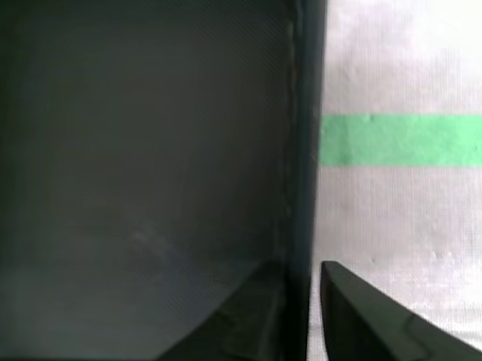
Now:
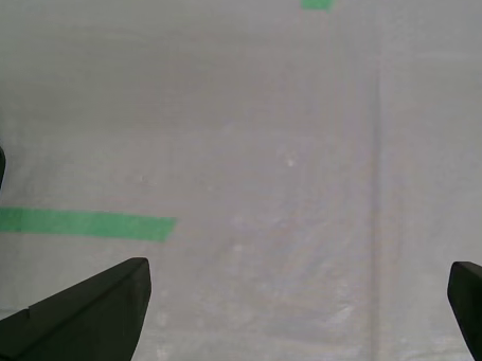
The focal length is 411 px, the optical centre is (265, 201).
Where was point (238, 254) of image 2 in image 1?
out of view
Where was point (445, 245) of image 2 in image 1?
out of view
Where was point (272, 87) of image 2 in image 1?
out of view
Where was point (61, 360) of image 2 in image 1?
on the gripper
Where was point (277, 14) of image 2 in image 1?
out of view
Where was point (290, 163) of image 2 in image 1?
out of view
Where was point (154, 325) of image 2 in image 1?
out of view
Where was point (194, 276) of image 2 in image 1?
out of view
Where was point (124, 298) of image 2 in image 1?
on the gripper
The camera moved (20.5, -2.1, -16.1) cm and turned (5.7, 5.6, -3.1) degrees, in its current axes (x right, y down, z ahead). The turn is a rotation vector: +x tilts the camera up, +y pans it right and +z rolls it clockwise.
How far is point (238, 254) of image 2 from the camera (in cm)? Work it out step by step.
Match in image 1: out of view, so can't triangulate
Depth ≈ 32.0 cm
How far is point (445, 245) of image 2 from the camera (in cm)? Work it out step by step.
Match in image 1: out of view, so can't triangulate
Depth ≈ 33.0 cm
